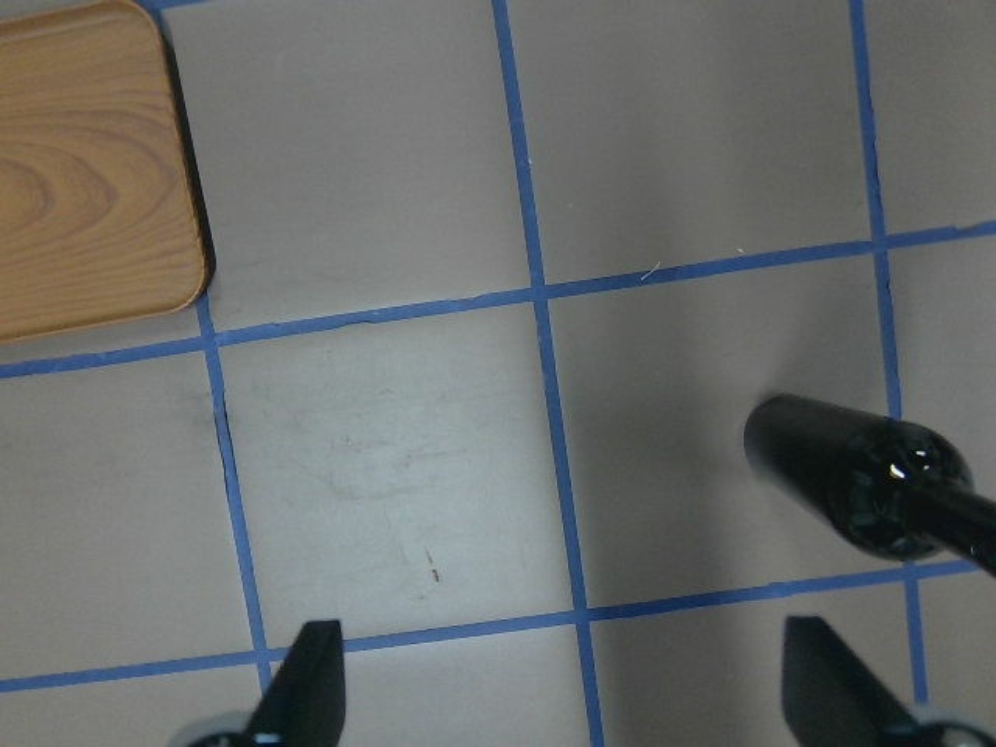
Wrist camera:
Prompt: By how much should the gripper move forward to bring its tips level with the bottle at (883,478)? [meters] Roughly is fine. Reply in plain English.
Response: The axial distance from the jaws to the bottle at (883,478) is 0.19 m.

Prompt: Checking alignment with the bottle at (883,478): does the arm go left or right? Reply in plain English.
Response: From the hand's current position, the bottle at (883,478) is to the right.

